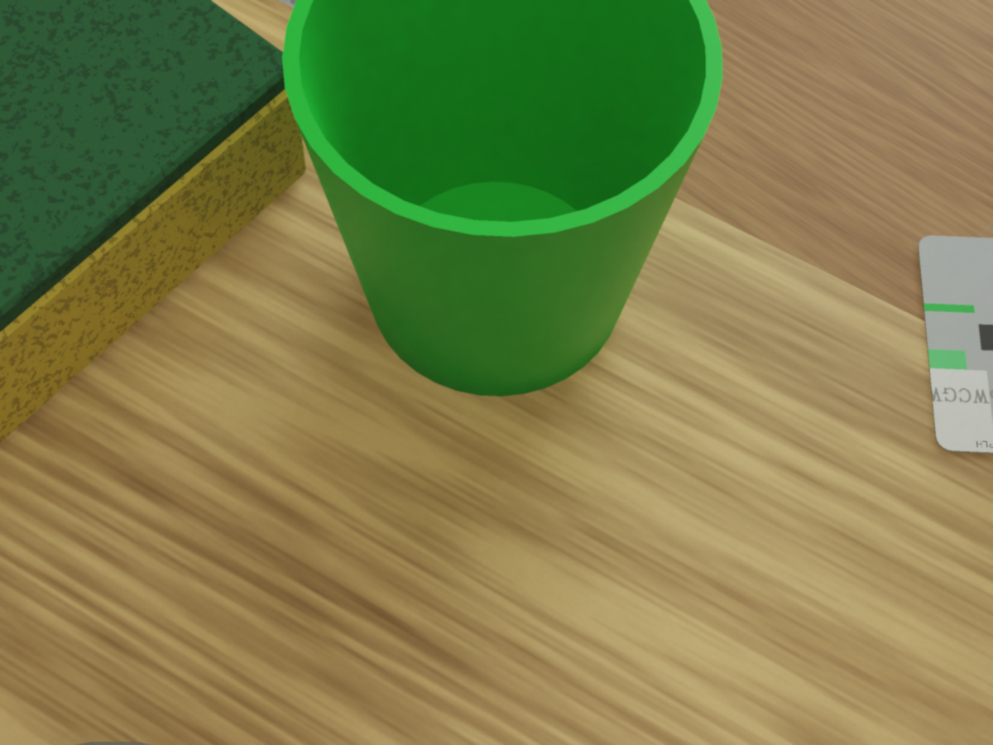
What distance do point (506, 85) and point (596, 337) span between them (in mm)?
58

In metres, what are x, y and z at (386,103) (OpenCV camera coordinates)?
(-0.023, -0.055, 0.365)

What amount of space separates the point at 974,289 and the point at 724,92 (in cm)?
7.5

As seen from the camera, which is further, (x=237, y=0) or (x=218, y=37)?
(x=237, y=0)

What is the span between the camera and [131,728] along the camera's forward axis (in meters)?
0.340

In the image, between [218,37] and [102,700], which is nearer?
[102,700]

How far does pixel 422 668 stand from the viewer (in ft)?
1.136

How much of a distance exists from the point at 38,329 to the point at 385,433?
0.074 metres

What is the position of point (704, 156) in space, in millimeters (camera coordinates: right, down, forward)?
(48, -50, 408)

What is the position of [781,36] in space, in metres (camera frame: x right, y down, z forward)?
(0.069, -0.081, 0.426)

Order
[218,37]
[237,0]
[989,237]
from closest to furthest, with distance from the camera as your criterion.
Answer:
[218,37] → [989,237] → [237,0]

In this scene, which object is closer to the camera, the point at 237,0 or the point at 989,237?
the point at 989,237

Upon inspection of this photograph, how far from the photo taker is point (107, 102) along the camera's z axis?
363 millimetres

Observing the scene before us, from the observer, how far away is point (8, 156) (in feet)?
1.167

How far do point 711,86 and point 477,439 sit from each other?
95 mm

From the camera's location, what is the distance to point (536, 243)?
30.5cm

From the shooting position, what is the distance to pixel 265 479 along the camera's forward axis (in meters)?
0.366

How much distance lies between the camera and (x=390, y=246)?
1.046 feet

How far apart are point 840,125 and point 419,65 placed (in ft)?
0.353

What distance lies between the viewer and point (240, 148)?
14.64 inches

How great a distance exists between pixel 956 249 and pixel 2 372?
207 mm

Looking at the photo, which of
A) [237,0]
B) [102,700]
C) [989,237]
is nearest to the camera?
[102,700]

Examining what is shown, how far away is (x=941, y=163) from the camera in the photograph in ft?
1.339
